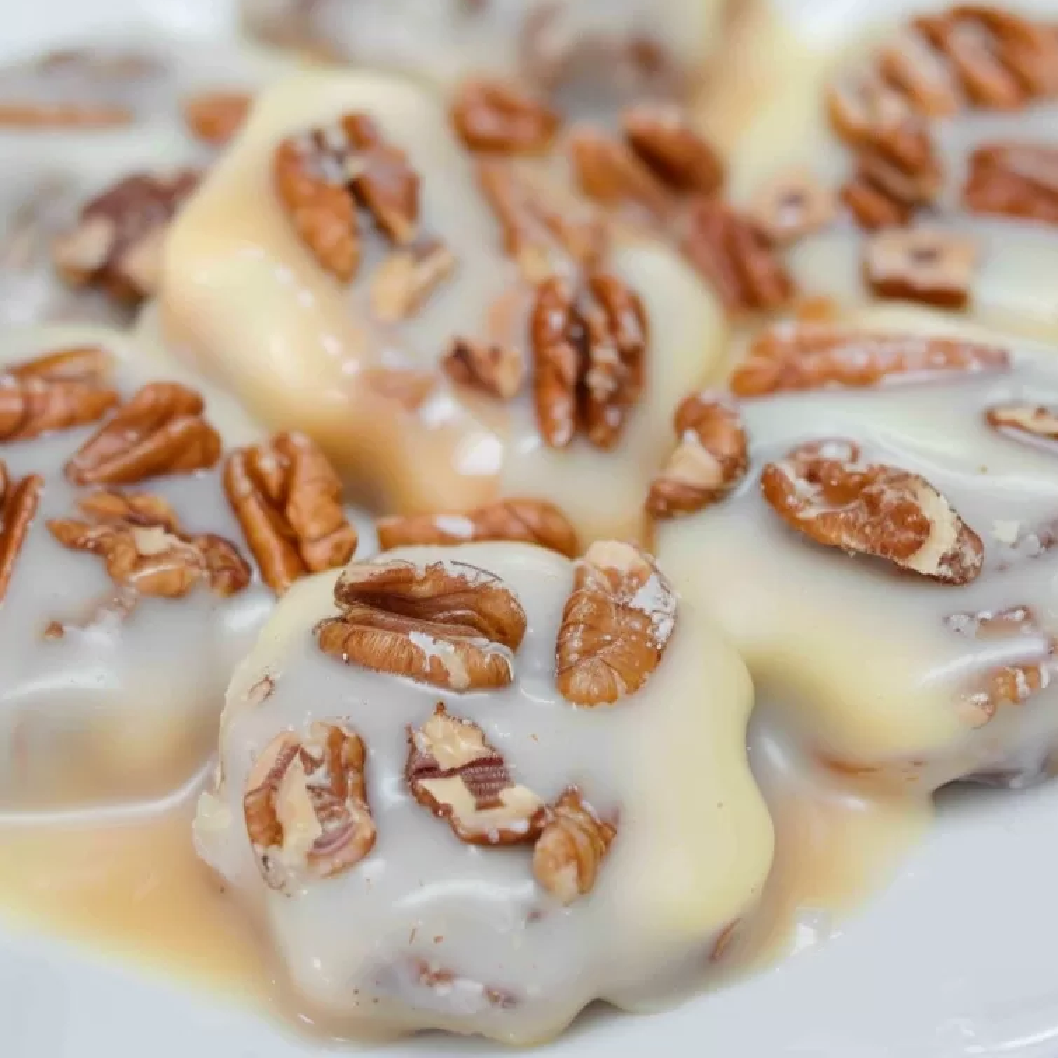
**Question:** If you measured the pecan half at (854, 358) with a tape, what would you get along its longest side?
**Answer:** 2.7 centimetres, roughly.

**Question:** Give me the depth of the pecan half at (854, 358).
**Answer:** About 33.1 centimetres from the camera.

